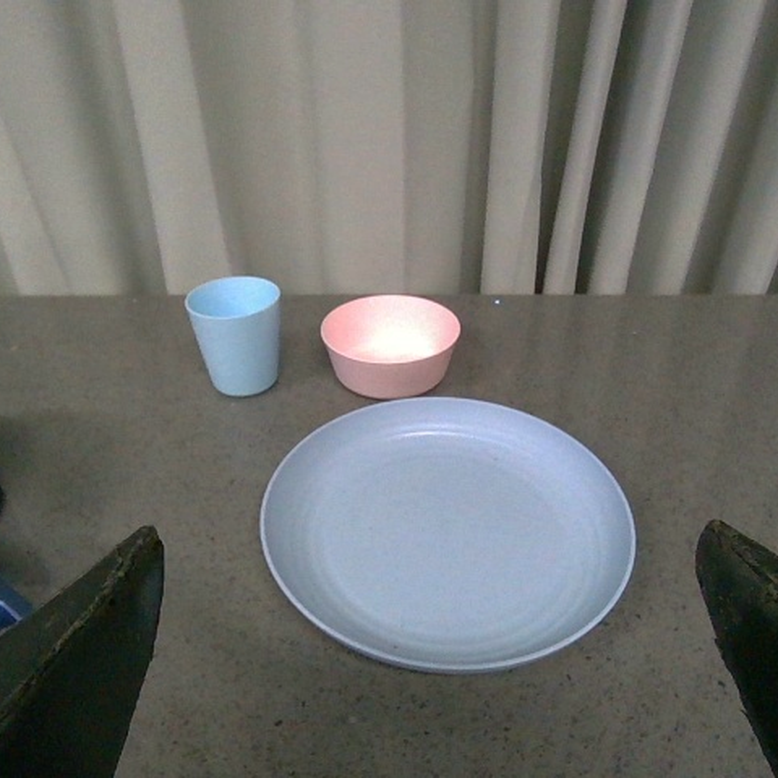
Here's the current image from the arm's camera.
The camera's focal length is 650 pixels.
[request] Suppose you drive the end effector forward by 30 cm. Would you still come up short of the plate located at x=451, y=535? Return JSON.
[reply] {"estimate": false}
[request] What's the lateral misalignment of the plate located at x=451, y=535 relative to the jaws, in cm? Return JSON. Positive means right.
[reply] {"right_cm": 3.8}
